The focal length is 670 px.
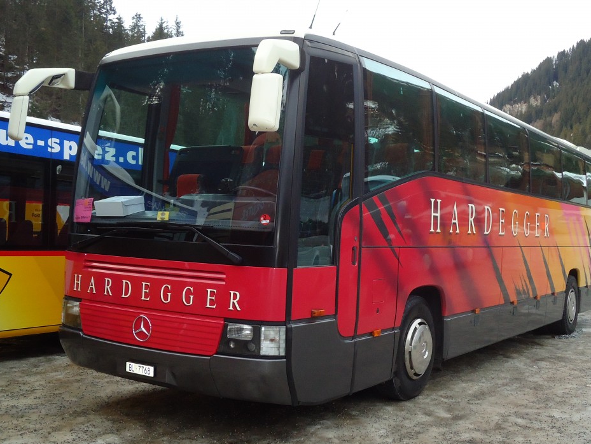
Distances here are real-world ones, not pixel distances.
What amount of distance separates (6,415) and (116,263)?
1748 mm

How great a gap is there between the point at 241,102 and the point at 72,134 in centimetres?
456

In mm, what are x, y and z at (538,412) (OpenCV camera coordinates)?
(2297, 1799, 6243)

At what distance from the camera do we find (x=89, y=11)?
6870 cm

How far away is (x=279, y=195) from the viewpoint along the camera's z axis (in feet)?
15.7

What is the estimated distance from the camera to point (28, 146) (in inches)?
328

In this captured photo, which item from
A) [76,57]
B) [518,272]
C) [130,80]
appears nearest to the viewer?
[130,80]

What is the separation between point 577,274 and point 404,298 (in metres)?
7.03

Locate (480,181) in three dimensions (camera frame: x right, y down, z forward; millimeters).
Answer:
(2242, -486, 8002)

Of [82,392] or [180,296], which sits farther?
[82,392]

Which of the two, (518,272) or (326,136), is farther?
(518,272)

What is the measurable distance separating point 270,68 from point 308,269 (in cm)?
149

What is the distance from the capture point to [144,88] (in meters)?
5.70

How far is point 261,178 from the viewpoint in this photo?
4.85 m

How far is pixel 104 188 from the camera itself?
5.53 metres

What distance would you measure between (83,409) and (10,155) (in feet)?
11.6

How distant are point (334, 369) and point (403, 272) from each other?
1395 mm

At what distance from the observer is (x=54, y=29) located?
55.2 m

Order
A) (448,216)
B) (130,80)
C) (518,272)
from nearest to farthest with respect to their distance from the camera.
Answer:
(130,80) → (448,216) → (518,272)

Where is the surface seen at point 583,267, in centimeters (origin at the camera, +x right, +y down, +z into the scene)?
(530, 83, 1210)

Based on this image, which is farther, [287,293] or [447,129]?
[447,129]

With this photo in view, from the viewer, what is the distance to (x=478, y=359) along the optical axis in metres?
9.10

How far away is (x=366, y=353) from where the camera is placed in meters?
5.58
